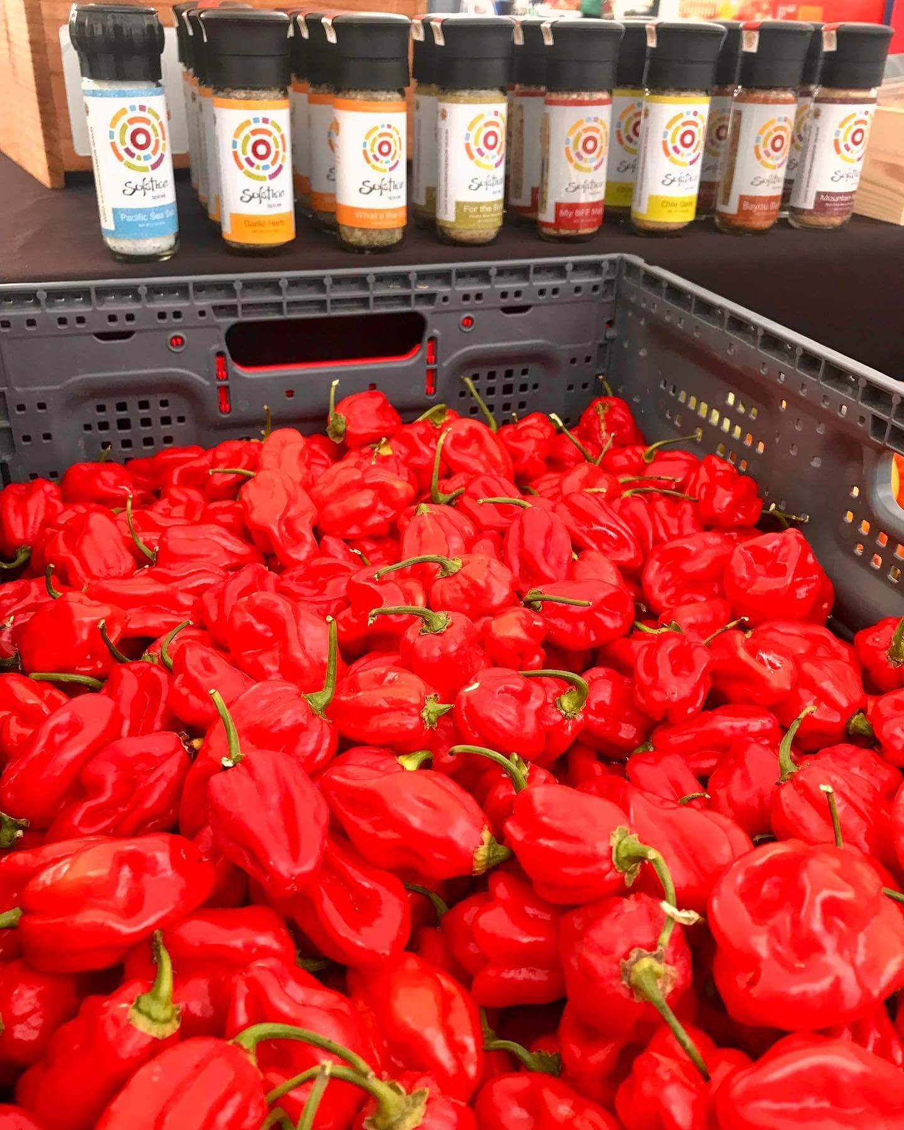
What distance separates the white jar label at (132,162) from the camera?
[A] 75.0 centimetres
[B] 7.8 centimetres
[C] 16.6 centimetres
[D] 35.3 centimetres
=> A
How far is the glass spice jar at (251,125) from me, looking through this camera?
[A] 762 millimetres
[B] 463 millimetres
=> A
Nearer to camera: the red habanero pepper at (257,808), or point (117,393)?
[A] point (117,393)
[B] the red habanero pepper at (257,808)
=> B
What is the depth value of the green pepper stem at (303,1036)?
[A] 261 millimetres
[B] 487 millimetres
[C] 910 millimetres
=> B
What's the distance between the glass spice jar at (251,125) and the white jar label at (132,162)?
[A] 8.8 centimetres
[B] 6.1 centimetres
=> B
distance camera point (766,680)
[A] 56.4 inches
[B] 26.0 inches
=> B
